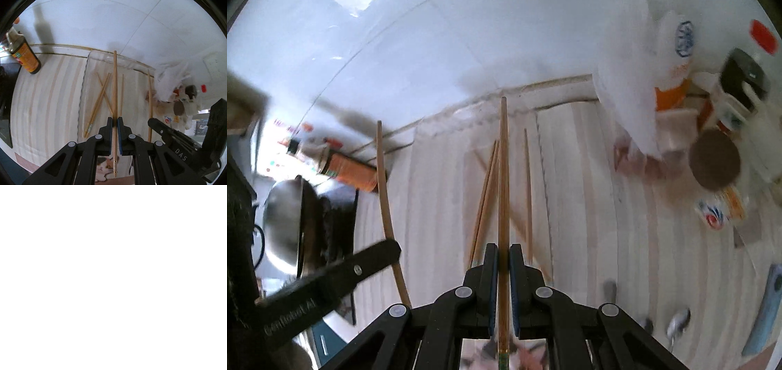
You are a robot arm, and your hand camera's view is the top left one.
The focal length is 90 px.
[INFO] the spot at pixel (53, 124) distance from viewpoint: 21.8 centimeters.
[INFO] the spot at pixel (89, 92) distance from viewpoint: 27.2 centimeters.
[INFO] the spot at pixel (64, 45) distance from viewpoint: 23.1 centimeters.
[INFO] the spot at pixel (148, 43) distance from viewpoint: 20.4 centimeters.
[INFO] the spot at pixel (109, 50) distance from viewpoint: 26.7 centimeters.
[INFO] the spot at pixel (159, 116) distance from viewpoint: 34.5 centimeters.
